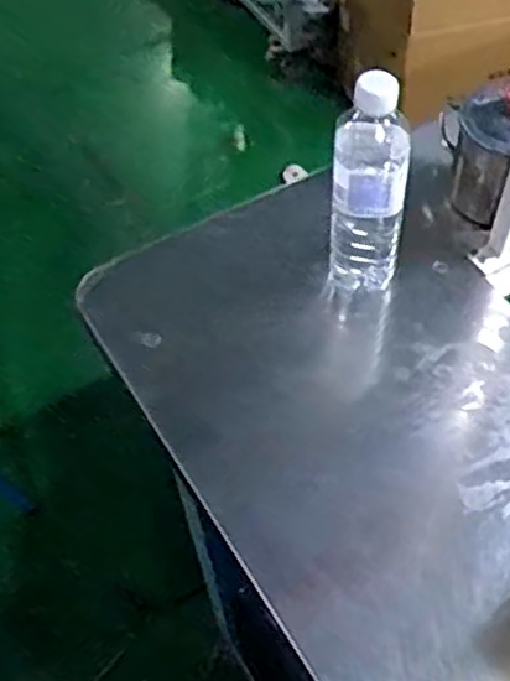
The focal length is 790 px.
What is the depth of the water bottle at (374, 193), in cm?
69.0
